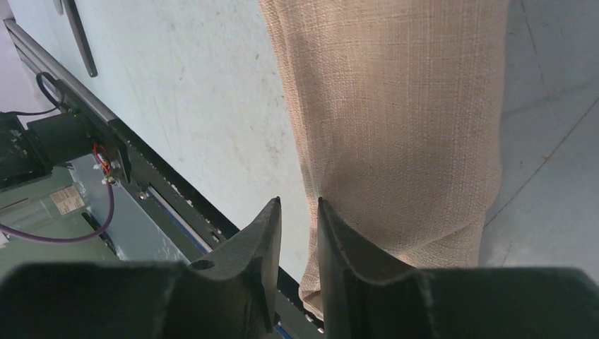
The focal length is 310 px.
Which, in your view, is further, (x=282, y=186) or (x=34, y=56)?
(x=34, y=56)

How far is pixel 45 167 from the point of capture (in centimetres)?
38.0

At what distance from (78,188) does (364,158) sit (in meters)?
0.849

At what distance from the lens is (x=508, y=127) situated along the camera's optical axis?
10.2 centimetres

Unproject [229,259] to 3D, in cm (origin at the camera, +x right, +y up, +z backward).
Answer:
(-1.9, -2.3, -7.7)

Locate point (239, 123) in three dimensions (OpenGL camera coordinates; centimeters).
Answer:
(-4.2, 3.1, -20.3)

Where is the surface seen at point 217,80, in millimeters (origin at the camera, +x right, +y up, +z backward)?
(-56, 58, -200)

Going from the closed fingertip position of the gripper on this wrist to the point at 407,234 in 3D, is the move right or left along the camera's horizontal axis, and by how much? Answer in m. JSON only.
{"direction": "right", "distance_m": 0.045}

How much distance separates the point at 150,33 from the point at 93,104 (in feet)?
0.733

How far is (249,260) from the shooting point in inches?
2.96

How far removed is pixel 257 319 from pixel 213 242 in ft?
0.908

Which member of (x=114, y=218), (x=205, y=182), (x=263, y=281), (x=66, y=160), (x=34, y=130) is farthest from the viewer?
(x=114, y=218)

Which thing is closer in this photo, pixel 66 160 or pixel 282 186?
pixel 282 186

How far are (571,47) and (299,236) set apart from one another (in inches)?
6.75

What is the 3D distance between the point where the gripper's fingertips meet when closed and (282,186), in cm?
5.4

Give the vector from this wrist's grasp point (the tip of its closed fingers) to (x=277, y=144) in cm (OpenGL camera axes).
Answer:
(-1.3, 3.2, -3.7)

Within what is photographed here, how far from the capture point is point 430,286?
1.26 inches

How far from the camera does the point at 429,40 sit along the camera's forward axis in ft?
0.292

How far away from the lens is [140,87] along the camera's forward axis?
28.2 cm

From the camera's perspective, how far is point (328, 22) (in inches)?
4.15

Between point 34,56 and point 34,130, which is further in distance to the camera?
point 34,56

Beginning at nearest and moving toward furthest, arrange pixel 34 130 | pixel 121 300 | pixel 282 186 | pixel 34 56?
pixel 121 300 < pixel 282 186 < pixel 34 130 < pixel 34 56

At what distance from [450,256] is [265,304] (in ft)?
0.274

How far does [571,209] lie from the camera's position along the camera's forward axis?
100mm

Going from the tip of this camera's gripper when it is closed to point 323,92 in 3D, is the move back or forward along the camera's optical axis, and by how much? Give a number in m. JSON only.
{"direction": "back", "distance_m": 0.031}

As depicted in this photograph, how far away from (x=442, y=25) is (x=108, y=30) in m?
0.300

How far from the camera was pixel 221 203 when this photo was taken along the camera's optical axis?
27.3 cm
